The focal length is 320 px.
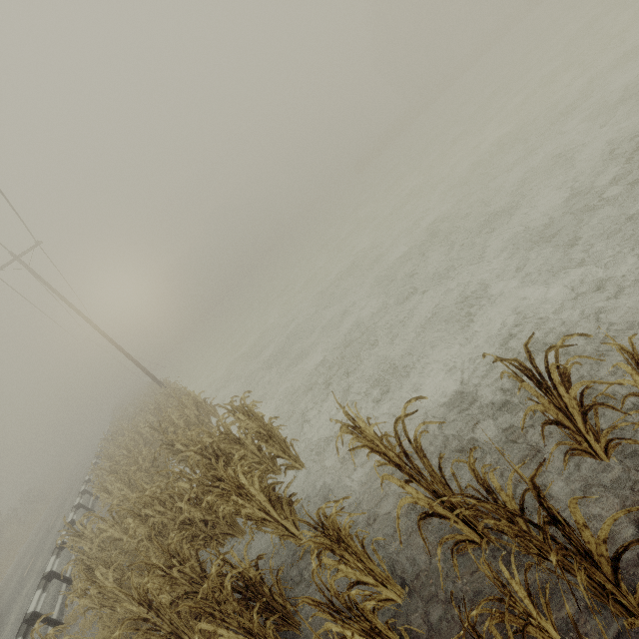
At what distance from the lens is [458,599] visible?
3.13 m

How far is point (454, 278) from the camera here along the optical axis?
7.70 metres

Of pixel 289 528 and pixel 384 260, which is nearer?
pixel 289 528

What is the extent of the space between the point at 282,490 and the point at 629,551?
534 centimetres

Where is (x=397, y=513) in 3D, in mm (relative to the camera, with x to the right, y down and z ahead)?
(629, 1558, 2562)

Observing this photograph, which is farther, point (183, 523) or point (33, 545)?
point (33, 545)

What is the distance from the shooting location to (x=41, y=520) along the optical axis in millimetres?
26078

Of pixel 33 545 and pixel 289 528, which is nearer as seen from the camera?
pixel 289 528

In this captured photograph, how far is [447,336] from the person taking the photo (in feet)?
20.6

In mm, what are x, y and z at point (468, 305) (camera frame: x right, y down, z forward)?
(3057, -296, 6543)

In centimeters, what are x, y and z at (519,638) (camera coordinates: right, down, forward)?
(166, 264, 264)

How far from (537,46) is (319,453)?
32419mm

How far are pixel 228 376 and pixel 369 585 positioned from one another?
14949mm

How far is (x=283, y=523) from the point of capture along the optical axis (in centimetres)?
491

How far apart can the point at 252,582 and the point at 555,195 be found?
9160mm

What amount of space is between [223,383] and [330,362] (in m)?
9.57

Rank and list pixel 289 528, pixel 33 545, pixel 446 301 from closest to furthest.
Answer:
1. pixel 289 528
2. pixel 446 301
3. pixel 33 545

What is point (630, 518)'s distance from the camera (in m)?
2.70

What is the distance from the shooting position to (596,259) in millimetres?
5031

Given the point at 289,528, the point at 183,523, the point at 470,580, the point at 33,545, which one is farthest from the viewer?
the point at 33,545

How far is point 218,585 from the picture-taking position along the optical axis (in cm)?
364

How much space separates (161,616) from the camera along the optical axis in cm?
426

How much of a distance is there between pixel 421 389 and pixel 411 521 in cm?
221
